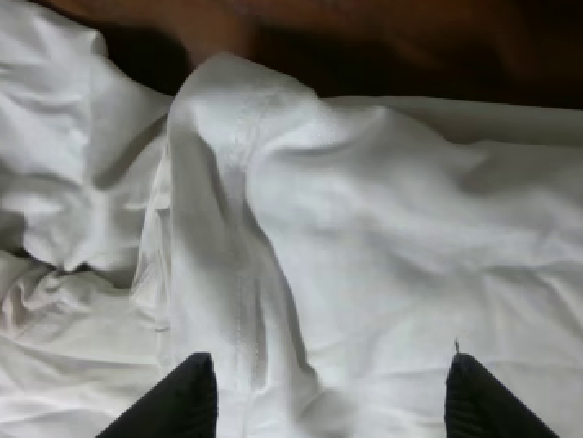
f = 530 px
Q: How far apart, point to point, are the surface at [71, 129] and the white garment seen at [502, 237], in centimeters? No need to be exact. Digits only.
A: 14
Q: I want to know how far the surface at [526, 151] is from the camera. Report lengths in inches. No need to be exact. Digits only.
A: 6
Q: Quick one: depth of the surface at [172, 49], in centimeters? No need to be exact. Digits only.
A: 17
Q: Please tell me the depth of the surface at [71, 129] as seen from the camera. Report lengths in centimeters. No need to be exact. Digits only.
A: 18
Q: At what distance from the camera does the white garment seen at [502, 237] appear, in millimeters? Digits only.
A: 156
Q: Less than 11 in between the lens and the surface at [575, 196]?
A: yes
